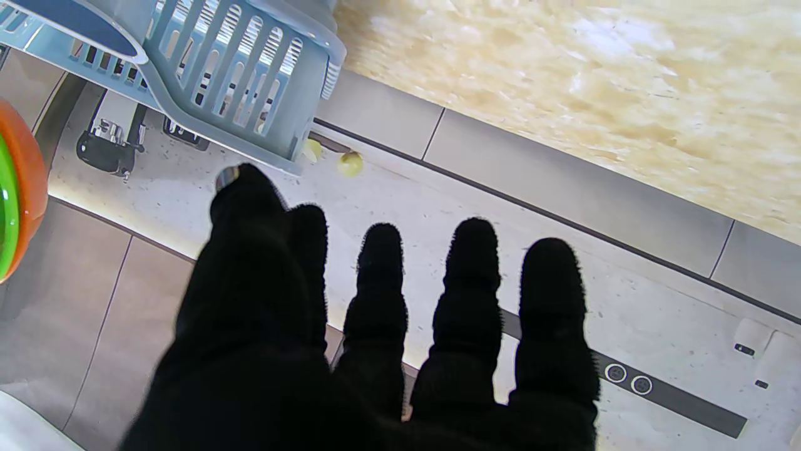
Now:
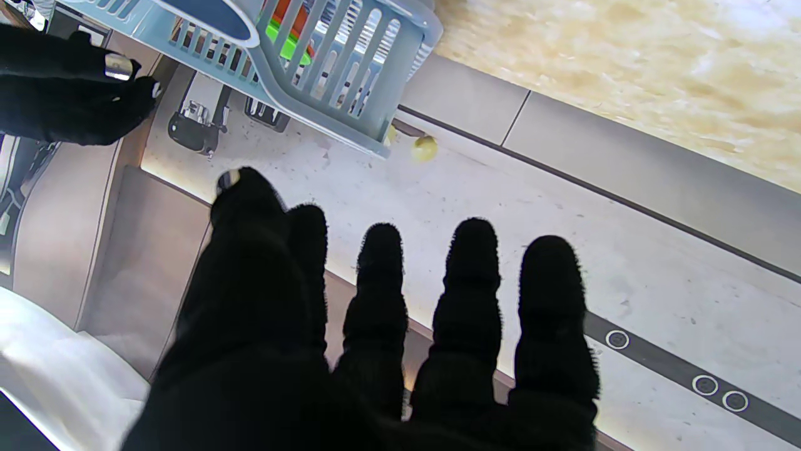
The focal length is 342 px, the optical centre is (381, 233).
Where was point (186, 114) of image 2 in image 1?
[97, 133]
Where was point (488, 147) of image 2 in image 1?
[410, 161]
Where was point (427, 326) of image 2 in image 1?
hidden
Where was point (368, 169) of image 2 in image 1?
[295, 186]
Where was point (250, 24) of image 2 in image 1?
[134, 41]
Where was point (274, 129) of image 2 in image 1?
[196, 147]
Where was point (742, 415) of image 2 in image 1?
[648, 397]
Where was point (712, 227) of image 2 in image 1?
[609, 228]
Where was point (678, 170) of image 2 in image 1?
[577, 177]
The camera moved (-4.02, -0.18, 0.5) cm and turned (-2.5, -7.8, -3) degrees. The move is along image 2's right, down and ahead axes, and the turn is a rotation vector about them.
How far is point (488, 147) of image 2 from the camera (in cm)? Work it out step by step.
Same point in image 1: (410, 161)
Lens distortion: small
Corrected for the turn = (410, 161) rotated by (2.5, 7.8, 3) degrees = (463, 146)
Shift in x = 463 - 488 = -25 px
Pixels from centre = 463 - 381 = 82 px
Depth = (focal length × move right - pixels from centre × move ahead) / shift = (342 × (-4.02) - 82 × 0.5) / (-25) = (-1374.84 - 41) / (-25) = -1415.84 / (-25) = 56.6 cm
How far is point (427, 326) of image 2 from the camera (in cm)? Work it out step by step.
Same point in image 1: hidden, so can't triangulate
Estimated depth ≈ 62.0 cm
